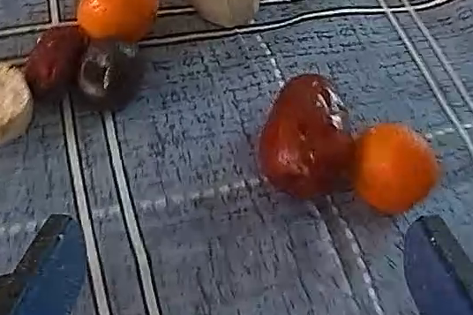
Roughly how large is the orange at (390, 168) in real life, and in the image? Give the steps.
Physical size ≈ 3.0 cm
Opposite edges: (363, 202), (418, 135)
Size in the image = √((418 - 363)² + (202 - 135)²) = 87 px
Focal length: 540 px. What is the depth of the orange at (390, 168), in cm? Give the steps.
Distance = focal length · physical size / size in the image = 540 · 3.0 / 87 = 18.6 cm
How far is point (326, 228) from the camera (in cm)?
18.1
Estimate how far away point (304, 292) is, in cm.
16.4
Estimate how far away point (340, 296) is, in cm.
16.6
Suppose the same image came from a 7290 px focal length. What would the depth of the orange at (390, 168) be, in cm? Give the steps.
Distance = focal length · physical size / size in the image = 7290 · 3.0 / 87 = 251.4 cm
